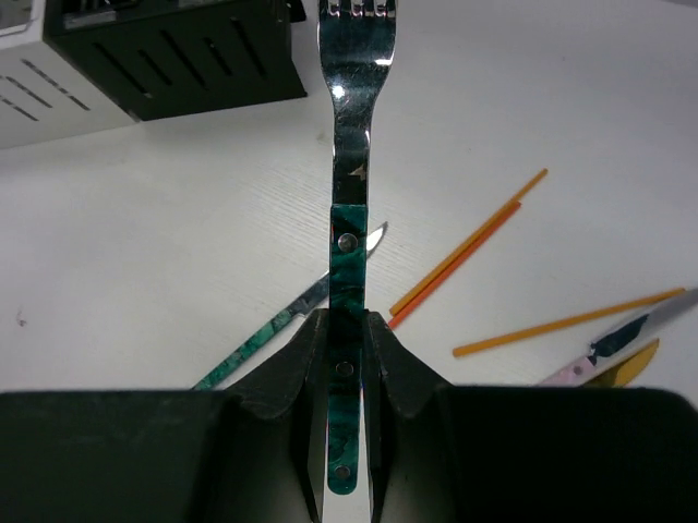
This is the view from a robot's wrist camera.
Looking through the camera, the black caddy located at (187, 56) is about 37.5 cm away.
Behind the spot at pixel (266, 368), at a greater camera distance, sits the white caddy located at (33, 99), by 32.3 cm.
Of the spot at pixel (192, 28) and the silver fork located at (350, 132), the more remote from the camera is the spot at pixel (192, 28).
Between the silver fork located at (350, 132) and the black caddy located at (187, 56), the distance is 31.5 cm.
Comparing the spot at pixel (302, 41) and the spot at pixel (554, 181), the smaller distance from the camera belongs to the spot at pixel (554, 181).
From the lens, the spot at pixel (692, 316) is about 32.6 cm away.
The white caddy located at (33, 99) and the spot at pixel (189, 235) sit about 20.2 cm from each other.
